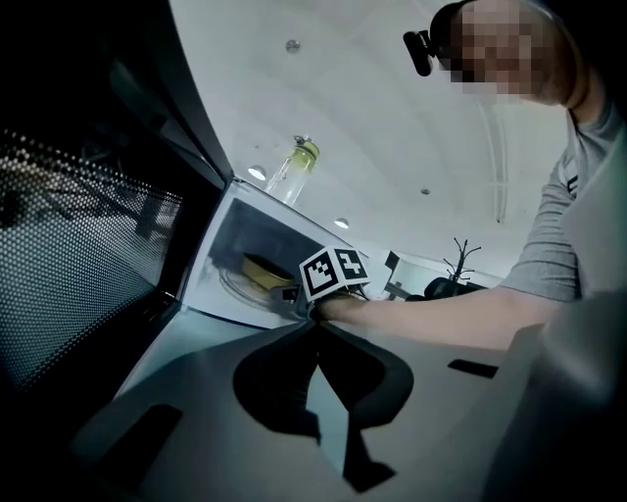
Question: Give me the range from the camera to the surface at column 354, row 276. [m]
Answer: 0.204 m

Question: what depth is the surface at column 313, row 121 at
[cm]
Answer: 256.5 cm

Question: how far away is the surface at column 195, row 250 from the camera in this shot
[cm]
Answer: 18.7 cm

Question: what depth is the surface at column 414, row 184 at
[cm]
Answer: 300.3 cm

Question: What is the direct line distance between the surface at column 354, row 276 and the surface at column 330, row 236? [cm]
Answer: 11.5 cm

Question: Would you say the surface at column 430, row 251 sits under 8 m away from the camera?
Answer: yes

